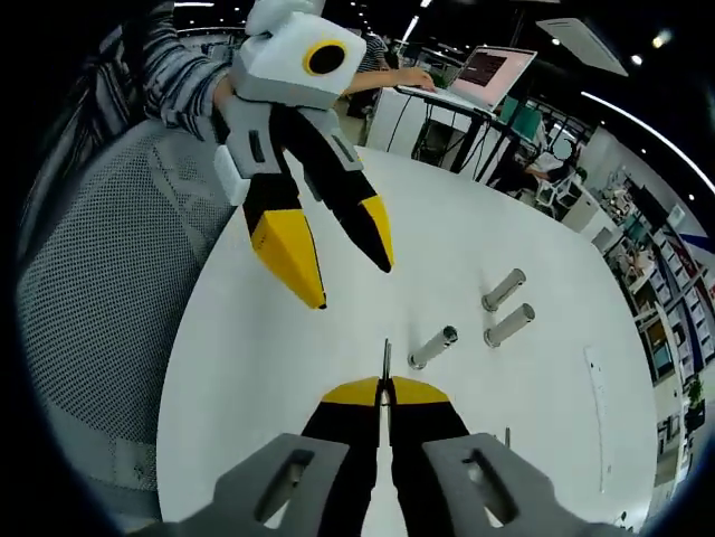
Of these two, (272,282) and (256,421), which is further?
(272,282)

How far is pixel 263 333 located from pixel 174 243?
14.5 cm

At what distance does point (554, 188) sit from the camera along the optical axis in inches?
69.72

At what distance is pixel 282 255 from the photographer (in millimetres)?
98

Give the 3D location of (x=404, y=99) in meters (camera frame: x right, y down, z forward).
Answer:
(0.266, -1.403, 1.514)

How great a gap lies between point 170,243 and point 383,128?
199.0 centimetres

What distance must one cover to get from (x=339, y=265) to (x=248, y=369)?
140 millimetres

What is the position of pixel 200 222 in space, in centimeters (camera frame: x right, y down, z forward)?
(-20.3, -6.1, 22.1)

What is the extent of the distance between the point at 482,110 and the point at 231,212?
1.804 ft

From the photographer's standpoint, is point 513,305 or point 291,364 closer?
point 291,364

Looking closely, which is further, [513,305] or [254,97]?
[513,305]

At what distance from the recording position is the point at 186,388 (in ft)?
0.427

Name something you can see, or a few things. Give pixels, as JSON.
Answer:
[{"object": "thin steel cotter pin", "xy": [385, 360]}]

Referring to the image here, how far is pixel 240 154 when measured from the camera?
9.1 cm

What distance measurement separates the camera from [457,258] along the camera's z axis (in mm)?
310

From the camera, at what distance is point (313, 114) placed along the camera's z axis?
0.133m

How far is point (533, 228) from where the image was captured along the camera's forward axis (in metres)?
0.469

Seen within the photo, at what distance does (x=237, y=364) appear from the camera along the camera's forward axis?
0.525ft
